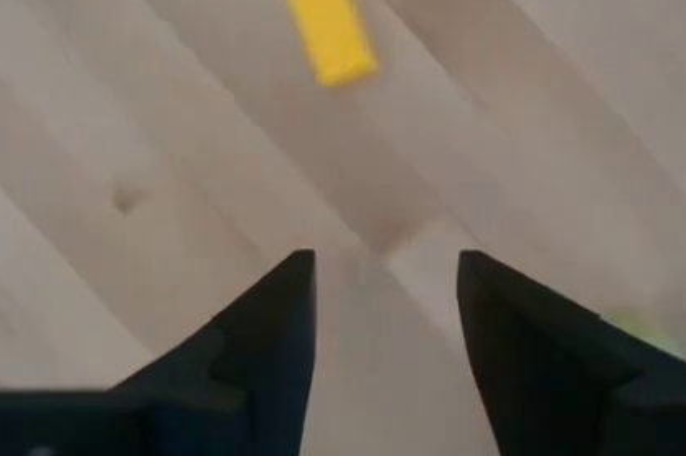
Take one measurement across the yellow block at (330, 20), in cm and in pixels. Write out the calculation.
True size ≈ 3.2 cm
Opposite edges: (298, 32), (358, 10)
Size in the image = √((358 − 298)² + (32 − 10)²) = 64 px
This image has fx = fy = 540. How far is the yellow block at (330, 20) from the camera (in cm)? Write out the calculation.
Distance = focal length × true size / size in the image = 540 × 3.2 / 64 = 27.0 cm
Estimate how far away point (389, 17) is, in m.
0.275
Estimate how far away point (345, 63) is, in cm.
26.7
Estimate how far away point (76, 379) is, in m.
0.327
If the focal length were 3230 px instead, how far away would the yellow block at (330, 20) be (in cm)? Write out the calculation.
Distance = focal length × true size / size in the image = 3230 × 3.2 / 64 = 161.5 cm
